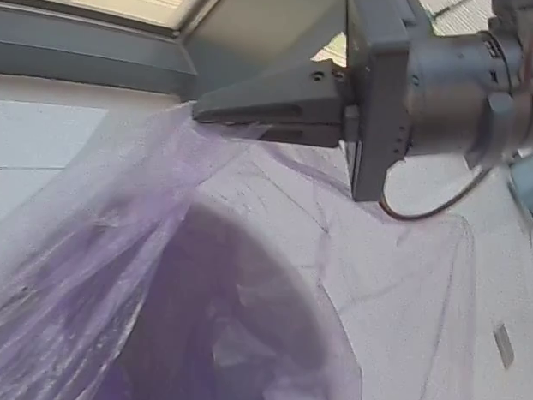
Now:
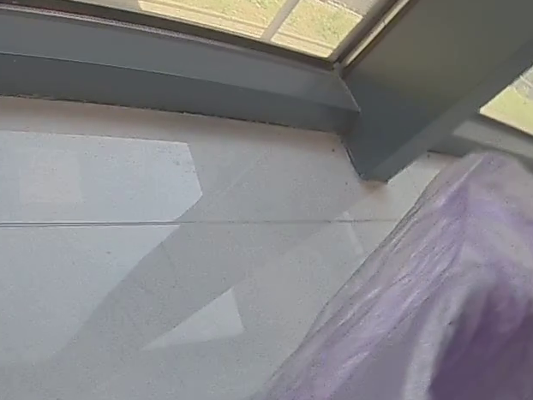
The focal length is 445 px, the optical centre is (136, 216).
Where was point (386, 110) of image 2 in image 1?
[211, 84]
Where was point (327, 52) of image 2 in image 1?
[172, 23]
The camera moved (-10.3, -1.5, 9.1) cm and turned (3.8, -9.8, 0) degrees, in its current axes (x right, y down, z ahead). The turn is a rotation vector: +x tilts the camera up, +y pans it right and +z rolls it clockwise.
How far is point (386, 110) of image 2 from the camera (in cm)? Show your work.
In image 1: (211, 84)
Lens distortion: too large to triangulate
Estimated depth ~ 50.5 cm
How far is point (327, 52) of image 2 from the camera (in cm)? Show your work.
In image 1: (172, 23)
Lens distortion: too large to triangulate
Estimated depth ~ 56.2 cm
